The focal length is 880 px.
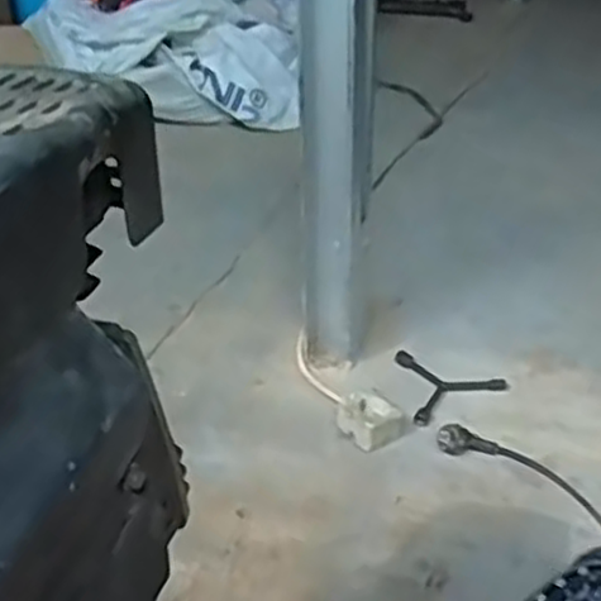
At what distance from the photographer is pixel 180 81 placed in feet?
7.42

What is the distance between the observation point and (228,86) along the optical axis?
2.23m

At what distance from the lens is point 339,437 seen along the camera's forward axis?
3.533 feet

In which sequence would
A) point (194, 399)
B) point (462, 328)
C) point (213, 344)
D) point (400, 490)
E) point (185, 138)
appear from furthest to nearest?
point (185, 138)
point (462, 328)
point (213, 344)
point (194, 399)
point (400, 490)

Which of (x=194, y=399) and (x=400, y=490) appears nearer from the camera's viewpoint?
(x=400, y=490)

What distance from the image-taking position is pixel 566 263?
61.17 inches

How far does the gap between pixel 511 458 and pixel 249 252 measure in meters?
0.81

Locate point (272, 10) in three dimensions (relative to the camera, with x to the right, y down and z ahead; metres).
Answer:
(-0.074, -0.784, 2.418)

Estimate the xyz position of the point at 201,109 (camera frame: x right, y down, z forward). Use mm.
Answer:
(-253, -491, 2300)

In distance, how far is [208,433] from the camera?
1.10 metres

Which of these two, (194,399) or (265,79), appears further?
(265,79)

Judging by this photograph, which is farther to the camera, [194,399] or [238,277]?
[238,277]

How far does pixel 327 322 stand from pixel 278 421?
7.64 inches

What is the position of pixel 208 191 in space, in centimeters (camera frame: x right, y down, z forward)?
(-19.4, -22.9, 188.3)

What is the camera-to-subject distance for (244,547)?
36.34 inches

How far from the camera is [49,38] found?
2.42m

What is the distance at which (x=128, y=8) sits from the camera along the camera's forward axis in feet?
7.42

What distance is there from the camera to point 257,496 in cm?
98.4

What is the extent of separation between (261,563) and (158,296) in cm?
63.4

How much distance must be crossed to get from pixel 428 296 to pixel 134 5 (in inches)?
49.41

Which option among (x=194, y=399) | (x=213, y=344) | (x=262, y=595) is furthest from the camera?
(x=213, y=344)

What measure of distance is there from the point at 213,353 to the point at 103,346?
0.94 metres

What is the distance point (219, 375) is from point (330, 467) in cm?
25.7
